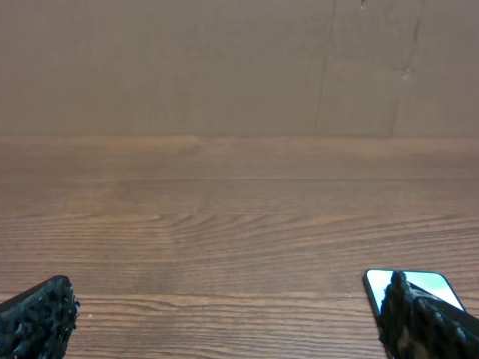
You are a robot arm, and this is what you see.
The gap between the jaw tips and the phone is about 0.28 m.
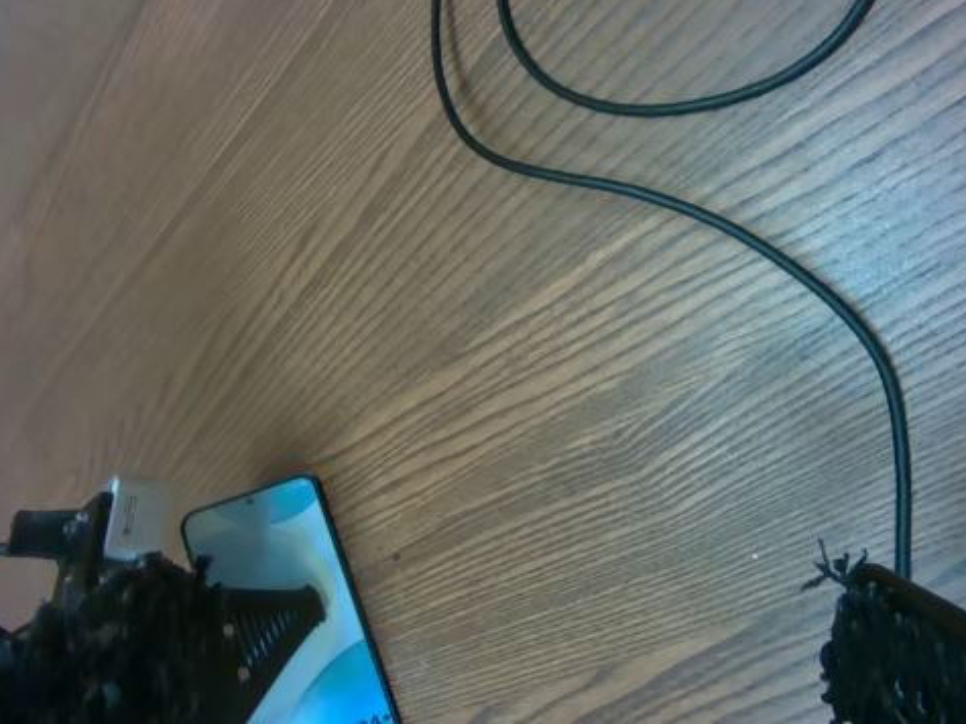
The gap between the jaw tips and the phone is about 0.35 m.
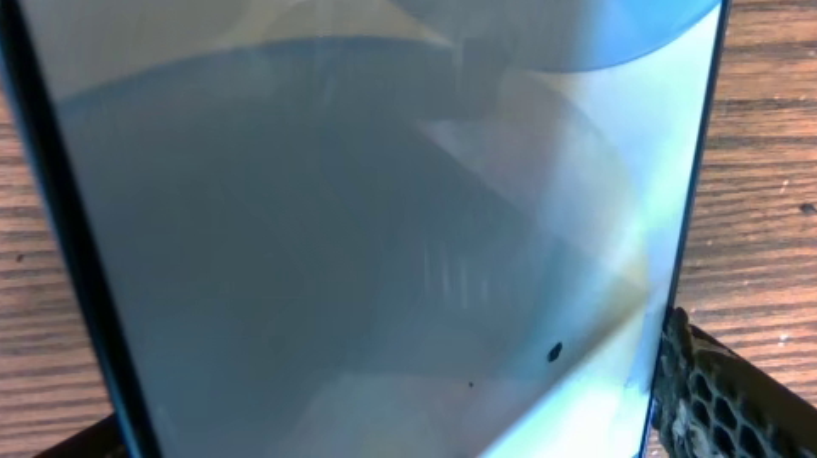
The gap between the jaw tips and the phone is about 0.06 m.
